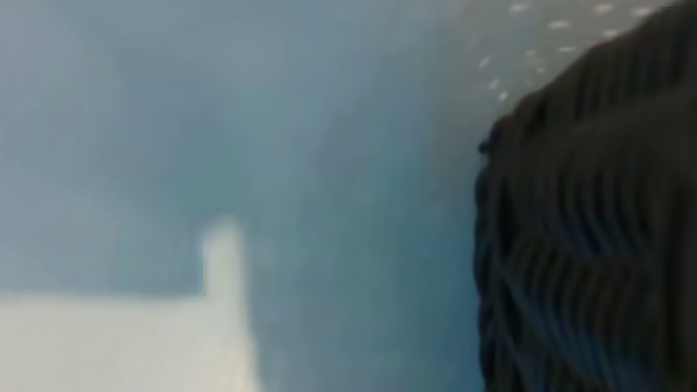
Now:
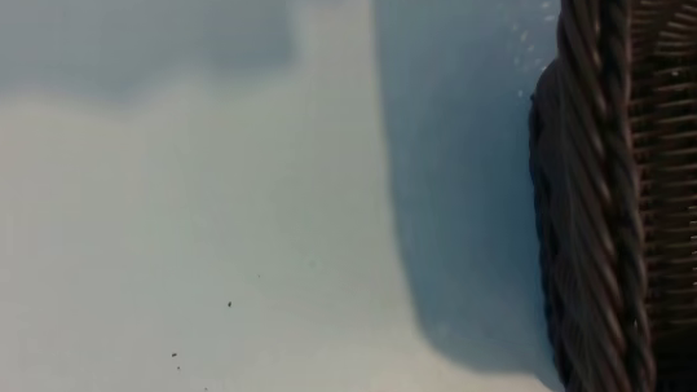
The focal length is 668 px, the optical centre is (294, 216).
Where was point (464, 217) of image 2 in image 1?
[429, 299]
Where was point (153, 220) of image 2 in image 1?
out of view
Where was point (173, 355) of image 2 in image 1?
out of view
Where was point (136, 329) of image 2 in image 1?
out of view
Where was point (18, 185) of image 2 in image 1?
out of view
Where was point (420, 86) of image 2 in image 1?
[378, 74]
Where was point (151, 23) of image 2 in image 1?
out of view
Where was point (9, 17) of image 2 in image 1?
out of view
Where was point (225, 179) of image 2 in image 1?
out of view
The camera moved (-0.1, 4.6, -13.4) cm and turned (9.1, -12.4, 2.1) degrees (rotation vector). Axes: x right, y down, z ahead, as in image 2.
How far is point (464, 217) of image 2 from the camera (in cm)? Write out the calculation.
In image 1: (429, 299)
Lens distortion: small
Corrected for the turn = (429, 299) rotated by (-9.1, 12.4, -2.1) degrees = (602, 412)
Parallax in y = 412 − 217 = 195 px
Pixels from centre = 412 − 216 = 196 px
Depth = (focal length × move down − pixels from centre × move ahead) / parallax = (668 × 4.6 − 196 × (-13.4)) / 195 = (3072.8 − (-2626.4)) / 195 = 5699.2 / 195 = 29.2 cm
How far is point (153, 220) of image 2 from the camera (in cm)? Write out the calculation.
In image 1: out of view, so can't triangulate
Estimated depth ≈ 27.4 cm
